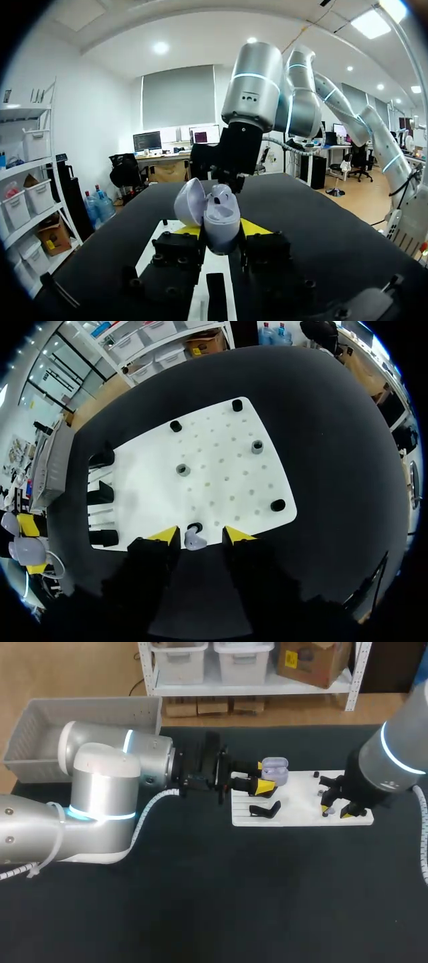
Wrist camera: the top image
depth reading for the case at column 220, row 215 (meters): 0.10
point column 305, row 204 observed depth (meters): 0.35
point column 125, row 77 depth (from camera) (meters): 2.42
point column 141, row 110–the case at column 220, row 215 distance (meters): 3.29
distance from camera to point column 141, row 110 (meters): 2.79
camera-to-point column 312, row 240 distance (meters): 0.21
